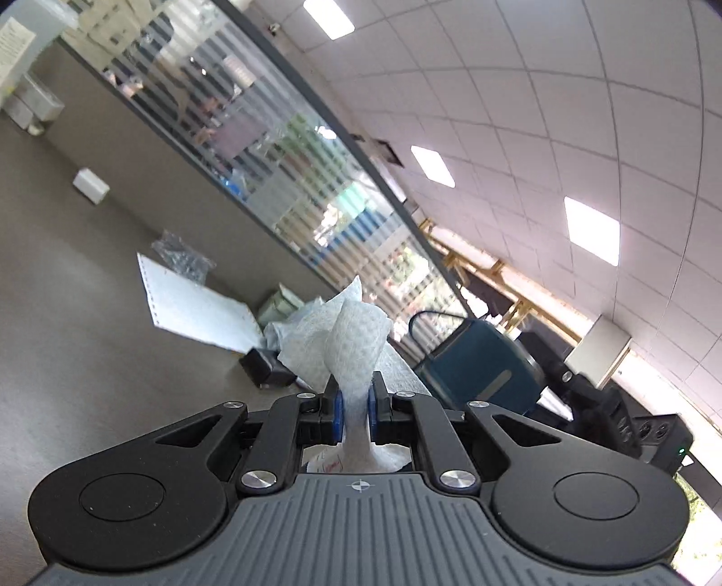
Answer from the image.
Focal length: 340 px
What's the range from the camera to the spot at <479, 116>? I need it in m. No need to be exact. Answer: 2.65 metres
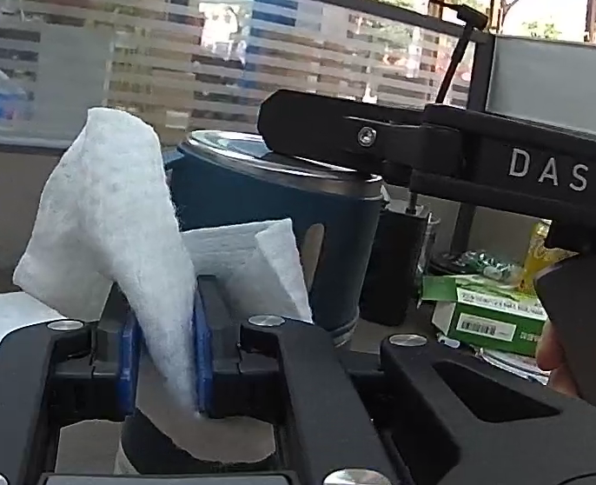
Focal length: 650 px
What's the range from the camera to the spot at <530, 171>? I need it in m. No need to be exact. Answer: 0.13 metres
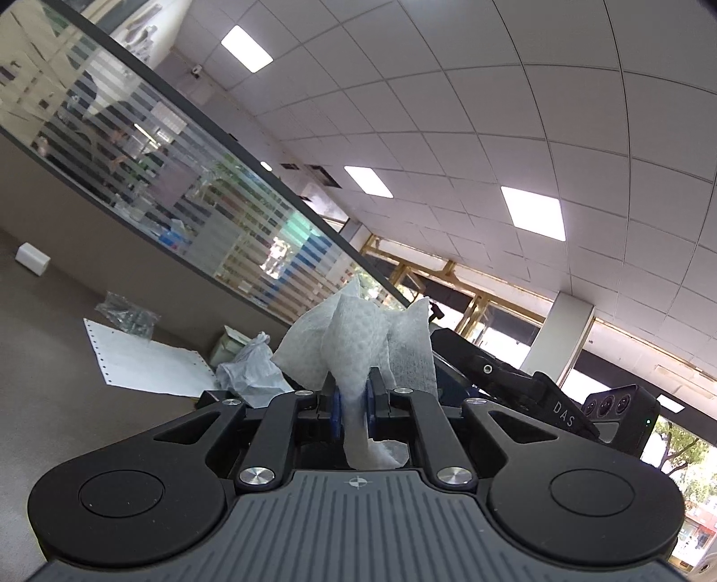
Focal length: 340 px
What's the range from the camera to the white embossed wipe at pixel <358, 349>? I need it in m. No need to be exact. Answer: 0.12 metres
